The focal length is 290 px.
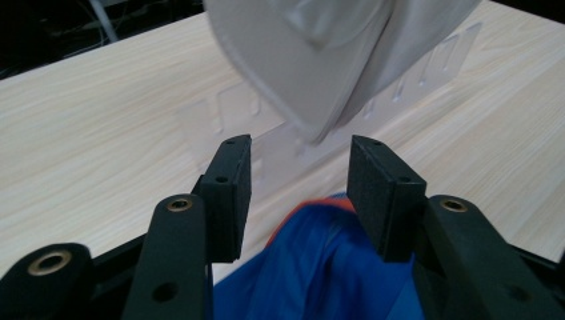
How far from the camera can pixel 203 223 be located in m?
0.07

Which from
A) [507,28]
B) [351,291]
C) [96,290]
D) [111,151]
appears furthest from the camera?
[507,28]

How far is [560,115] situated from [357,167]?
1.065ft

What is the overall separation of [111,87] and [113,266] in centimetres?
34.3

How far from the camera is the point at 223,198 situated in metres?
0.08

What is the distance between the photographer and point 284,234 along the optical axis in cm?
17.2

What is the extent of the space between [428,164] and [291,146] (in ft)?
0.44

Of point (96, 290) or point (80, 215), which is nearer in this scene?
point (96, 290)

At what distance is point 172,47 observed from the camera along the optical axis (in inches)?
15.63

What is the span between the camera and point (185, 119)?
0.23 meters

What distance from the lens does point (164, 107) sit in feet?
1.04

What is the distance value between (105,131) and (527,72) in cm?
48.1

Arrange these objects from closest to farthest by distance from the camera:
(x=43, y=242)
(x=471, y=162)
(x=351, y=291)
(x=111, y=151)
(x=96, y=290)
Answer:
(x=96, y=290) → (x=351, y=291) → (x=43, y=242) → (x=471, y=162) → (x=111, y=151)

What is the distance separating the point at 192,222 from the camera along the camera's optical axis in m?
0.07

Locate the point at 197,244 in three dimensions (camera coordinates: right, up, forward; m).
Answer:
(-0.017, -0.018, 0.060)

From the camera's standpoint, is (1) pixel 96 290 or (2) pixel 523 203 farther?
(2) pixel 523 203

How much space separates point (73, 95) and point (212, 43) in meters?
0.18

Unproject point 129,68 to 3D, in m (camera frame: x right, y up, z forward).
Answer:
(-0.193, 0.116, 0.367)

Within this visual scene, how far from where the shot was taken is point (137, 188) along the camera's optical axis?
0.25 meters

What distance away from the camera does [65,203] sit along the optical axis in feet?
0.80

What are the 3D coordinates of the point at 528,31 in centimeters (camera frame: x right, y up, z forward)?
(34.5, 17.9, 40.0)

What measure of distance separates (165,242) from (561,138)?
36.4 centimetres

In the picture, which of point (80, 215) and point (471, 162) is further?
point (471, 162)
